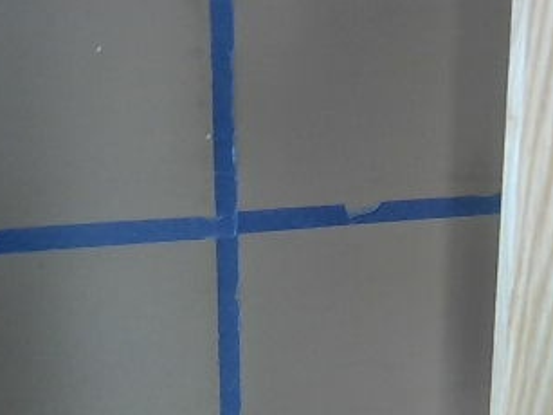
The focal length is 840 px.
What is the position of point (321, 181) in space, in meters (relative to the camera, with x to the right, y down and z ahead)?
(0.020, -0.011, 0.368)

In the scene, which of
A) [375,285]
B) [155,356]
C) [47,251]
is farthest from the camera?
[375,285]

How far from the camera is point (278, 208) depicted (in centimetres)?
36.5

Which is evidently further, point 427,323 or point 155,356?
point 427,323

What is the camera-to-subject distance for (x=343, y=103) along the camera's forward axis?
364mm

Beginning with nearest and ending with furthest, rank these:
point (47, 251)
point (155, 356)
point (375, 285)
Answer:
point (47, 251) < point (155, 356) < point (375, 285)

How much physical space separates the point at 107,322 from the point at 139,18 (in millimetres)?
124

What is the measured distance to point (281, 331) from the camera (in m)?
0.38

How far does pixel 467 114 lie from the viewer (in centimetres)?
38.2

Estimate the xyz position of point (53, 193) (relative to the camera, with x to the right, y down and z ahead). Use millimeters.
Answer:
(-88, -5, 337)

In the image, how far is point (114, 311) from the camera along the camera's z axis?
353 mm

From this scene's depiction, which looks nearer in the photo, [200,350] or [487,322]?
[200,350]

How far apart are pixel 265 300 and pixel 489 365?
0.12 meters

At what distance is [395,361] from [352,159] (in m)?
0.10

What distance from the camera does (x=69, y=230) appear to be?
1.119 feet

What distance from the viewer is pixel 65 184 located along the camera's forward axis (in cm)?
33.7

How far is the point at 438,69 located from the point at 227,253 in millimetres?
123

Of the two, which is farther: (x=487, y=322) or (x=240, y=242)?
(x=487, y=322)

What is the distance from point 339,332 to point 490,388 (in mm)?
91

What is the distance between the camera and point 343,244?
378mm

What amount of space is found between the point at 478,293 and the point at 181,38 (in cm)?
18.5

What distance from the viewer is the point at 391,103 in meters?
0.37

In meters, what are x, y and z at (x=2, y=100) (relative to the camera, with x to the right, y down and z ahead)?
(-0.103, -0.040, 0.324)
